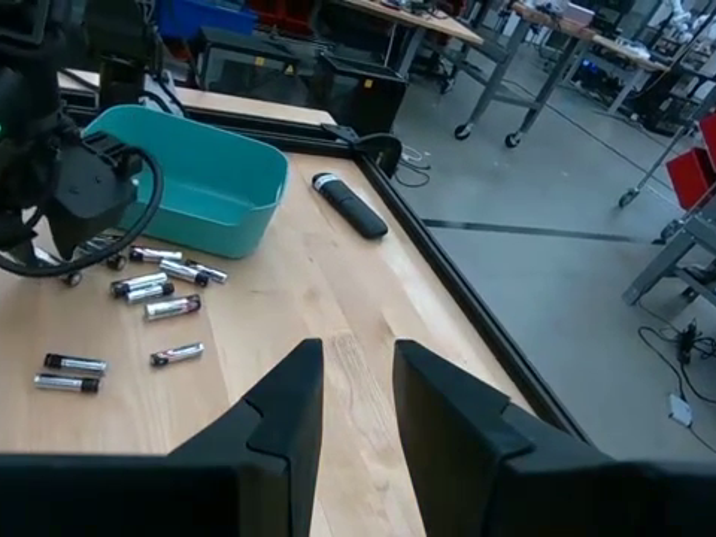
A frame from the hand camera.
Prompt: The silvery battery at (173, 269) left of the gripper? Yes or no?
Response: Yes

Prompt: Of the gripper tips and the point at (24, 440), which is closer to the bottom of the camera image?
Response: The point at (24, 440)

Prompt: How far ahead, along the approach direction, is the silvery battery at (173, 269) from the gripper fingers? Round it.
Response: 34 centimetres

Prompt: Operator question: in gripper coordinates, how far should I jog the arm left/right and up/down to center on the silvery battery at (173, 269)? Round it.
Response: Left: 15 centimetres, then down: 11 centimetres

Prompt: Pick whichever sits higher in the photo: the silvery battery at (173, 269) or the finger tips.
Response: The silvery battery at (173, 269)

